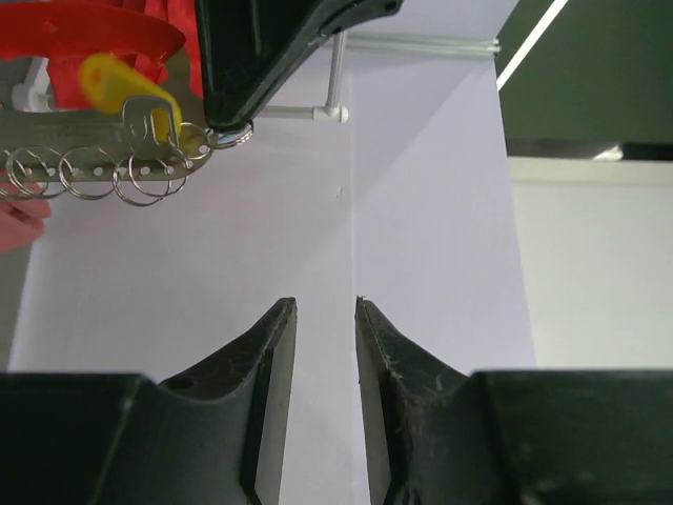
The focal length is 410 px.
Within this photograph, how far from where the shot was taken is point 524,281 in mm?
815

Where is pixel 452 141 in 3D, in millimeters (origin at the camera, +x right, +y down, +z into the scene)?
(263, -250, 889)

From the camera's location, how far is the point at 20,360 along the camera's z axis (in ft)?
2.259

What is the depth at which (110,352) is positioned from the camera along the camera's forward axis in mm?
710

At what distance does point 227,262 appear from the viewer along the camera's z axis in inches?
30.47

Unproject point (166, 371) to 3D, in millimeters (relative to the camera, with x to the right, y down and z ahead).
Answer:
(-284, 198, 711)

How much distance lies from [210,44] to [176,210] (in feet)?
2.178

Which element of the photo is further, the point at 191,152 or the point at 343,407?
the point at 343,407

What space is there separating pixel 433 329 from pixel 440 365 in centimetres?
72.2

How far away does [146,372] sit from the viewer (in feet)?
2.320

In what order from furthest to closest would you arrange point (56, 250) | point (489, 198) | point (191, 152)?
point (489, 198), point (56, 250), point (191, 152)

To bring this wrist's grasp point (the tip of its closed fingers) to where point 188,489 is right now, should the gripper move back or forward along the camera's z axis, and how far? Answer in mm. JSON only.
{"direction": "back", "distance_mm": 101}

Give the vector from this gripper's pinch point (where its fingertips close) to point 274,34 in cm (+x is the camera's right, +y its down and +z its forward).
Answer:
(-2.2, -11.2, 2.4)

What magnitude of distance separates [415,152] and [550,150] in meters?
0.407

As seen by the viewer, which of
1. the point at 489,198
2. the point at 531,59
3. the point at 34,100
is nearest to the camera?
the point at 34,100

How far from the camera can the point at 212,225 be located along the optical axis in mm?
790

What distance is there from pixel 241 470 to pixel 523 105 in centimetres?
151.1

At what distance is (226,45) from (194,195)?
2.190ft

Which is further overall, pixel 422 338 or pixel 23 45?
pixel 422 338

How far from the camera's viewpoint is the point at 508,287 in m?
0.812

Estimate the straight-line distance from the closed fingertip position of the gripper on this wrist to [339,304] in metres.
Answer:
0.628

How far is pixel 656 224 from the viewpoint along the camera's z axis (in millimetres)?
913

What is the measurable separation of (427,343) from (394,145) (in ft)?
1.354

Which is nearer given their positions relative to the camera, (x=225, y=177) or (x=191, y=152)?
(x=191, y=152)

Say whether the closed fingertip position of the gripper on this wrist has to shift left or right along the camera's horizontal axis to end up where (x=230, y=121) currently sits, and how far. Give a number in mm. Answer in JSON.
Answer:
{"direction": "left", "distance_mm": 41}

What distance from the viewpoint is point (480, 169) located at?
877 millimetres

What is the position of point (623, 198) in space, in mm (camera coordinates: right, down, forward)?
(665, -134, 930)
